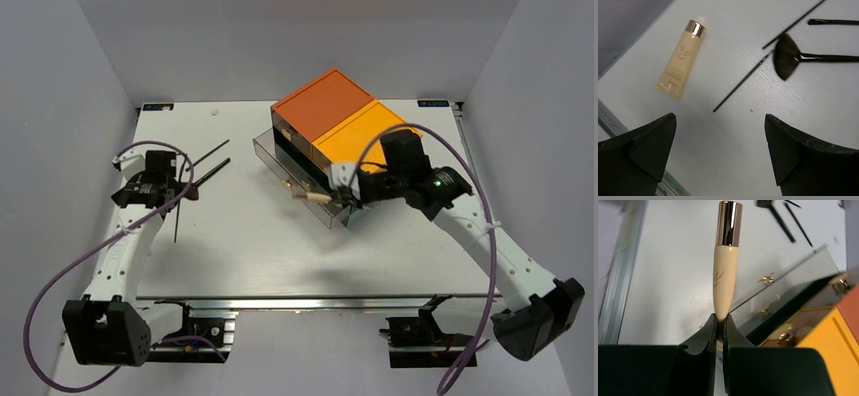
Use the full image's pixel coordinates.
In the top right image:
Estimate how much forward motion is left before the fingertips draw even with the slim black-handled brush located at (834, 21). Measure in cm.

Approximately 22.1 cm

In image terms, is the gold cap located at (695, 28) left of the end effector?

Yes

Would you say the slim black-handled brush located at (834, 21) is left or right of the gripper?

Right

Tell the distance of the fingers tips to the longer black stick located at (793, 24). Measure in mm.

Approximately 258 mm

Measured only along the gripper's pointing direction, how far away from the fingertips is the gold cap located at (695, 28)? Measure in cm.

Approximately 19.8 cm

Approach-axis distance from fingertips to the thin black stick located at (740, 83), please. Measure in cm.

Approximately 13.9 cm

